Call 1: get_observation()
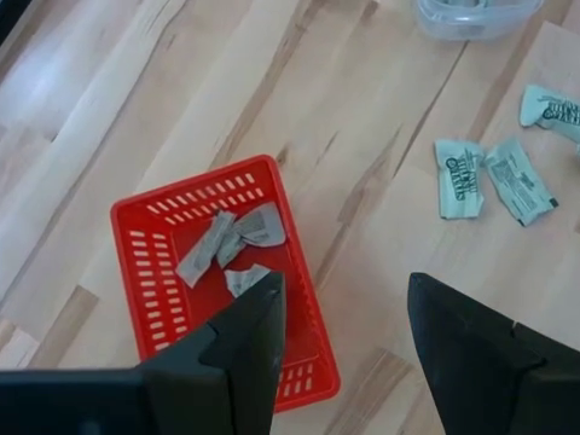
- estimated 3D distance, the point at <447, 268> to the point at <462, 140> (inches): 4
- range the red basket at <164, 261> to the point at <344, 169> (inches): 6
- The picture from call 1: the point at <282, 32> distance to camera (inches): 13
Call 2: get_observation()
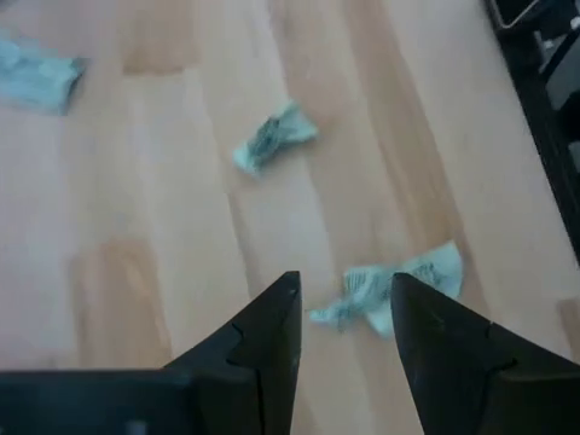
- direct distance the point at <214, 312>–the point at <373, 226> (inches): 4
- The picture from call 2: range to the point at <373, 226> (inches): 8
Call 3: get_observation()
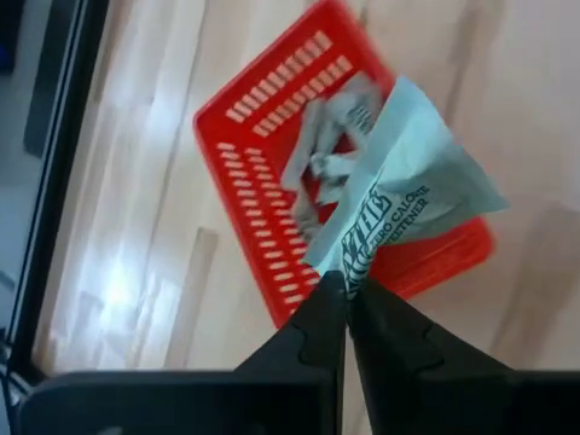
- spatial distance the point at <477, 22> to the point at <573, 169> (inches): 4
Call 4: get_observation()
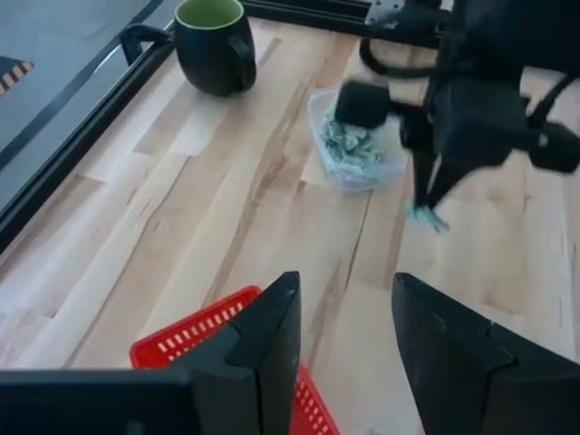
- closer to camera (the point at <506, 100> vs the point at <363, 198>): point at <506, 100>
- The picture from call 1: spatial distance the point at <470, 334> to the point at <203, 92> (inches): 12
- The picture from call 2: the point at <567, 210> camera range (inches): 9
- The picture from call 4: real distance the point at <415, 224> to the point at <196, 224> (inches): 10
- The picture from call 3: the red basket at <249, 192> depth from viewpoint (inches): 10
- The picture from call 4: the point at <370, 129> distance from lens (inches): 12
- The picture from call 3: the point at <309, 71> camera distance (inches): 9
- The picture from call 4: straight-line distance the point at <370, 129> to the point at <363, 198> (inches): 7
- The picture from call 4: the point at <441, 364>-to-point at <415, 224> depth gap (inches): 14
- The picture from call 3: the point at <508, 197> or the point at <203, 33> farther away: point at <203, 33>
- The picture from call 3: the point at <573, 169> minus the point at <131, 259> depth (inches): -7
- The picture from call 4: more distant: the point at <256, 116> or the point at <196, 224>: point at <256, 116>
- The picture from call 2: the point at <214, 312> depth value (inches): 8
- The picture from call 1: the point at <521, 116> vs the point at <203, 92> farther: point at <203, 92>
